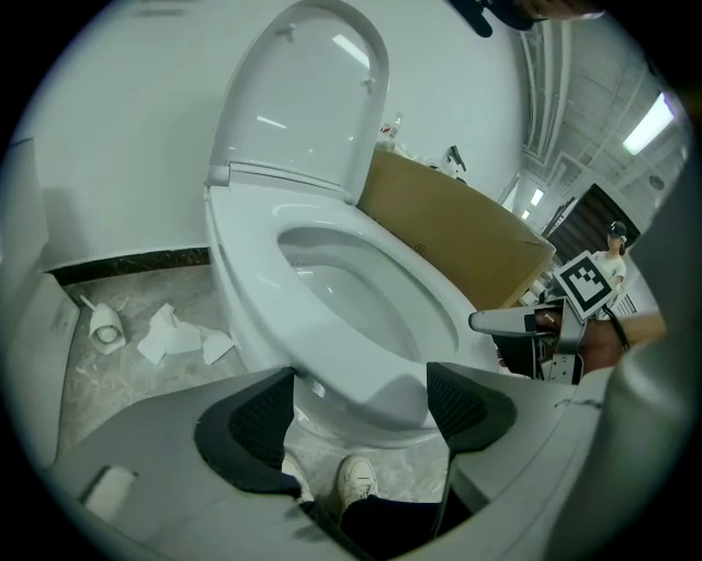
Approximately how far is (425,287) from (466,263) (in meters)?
0.12

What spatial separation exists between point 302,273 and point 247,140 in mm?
327

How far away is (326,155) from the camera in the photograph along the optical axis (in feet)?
1.21

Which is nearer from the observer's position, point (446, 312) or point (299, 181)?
point (446, 312)

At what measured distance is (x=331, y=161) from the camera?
0.39 m

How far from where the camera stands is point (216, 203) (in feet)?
0.58

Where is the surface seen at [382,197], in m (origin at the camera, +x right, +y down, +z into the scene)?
(0.080, -0.240, 0.443)

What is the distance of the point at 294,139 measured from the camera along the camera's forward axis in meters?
0.30

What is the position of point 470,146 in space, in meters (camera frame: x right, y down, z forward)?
(0.966, -1.131, 0.984)

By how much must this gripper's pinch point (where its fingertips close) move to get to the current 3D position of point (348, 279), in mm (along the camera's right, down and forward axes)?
(-25, -56, 341)

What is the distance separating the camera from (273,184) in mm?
299

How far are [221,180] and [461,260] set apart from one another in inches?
19.78

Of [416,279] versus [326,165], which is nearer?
[416,279]

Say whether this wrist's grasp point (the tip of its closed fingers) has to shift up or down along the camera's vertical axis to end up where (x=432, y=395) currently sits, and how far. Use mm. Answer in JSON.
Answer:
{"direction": "down", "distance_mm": 26}

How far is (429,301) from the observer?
0.29 metres

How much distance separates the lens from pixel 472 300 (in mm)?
315

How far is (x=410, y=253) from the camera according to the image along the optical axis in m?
0.37

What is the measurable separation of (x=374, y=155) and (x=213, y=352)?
77.0 cm

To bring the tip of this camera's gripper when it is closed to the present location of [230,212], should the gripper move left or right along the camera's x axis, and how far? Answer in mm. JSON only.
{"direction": "left", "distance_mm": 162}

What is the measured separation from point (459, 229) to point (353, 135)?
14.86 inches

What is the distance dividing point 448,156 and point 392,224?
1089mm

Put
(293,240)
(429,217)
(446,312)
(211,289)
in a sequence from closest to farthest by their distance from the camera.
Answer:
(446,312) < (293,240) < (429,217) < (211,289)

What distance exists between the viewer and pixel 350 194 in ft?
1.49

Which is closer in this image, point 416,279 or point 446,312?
point 446,312

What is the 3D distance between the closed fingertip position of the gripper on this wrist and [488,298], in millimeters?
327

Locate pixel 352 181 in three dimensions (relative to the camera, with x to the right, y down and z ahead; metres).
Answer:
(-0.005, -0.294, 0.444)

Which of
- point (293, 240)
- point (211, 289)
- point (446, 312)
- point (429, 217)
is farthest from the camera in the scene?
point (211, 289)
